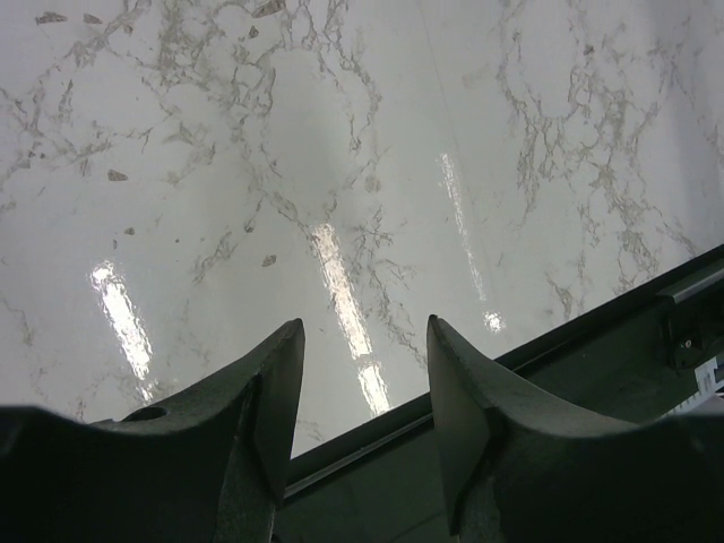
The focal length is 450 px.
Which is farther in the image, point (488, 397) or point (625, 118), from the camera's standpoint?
point (625, 118)

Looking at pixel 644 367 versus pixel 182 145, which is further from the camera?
pixel 644 367

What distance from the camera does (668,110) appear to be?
436mm

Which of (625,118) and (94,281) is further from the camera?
(625,118)

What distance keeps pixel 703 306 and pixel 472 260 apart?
286 millimetres

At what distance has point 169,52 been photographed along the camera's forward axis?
10.63 inches

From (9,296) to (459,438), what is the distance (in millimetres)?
271

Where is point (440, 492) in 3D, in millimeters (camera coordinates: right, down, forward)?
(59, 178, 358)

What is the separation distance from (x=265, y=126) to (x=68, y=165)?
11.8 cm

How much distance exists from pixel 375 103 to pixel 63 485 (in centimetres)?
31.9

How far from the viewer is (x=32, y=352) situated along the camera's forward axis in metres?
0.253

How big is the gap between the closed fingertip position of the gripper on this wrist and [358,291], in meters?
0.176

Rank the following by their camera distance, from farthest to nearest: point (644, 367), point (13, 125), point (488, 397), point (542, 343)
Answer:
point (644, 367)
point (542, 343)
point (13, 125)
point (488, 397)

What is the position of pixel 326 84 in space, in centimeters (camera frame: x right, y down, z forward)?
(-2.9, -13.2, 30.8)

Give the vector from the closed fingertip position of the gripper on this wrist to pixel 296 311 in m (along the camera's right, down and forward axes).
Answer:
(-0.048, 0.008, 0.160)

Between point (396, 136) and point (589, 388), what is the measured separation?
295 millimetres

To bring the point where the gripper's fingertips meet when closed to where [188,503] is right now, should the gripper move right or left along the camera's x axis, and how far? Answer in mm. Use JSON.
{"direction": "left", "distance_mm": 23}

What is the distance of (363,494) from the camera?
0.334 meters

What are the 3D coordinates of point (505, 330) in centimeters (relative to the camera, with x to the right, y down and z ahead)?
(11.7, 4.9, 37.7)

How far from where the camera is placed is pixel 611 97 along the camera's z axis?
1.335 ft

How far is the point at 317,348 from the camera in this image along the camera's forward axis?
31.6 centimetres

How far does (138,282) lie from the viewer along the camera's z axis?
27.1 cm

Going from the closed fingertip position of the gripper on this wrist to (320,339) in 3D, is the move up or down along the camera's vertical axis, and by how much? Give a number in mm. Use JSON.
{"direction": "down", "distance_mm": 29}

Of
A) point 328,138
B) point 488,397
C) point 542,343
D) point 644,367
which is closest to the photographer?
point 488,397

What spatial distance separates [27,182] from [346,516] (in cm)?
30.3

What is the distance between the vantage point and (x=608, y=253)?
0.417 metres

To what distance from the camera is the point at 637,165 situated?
0.424 meters
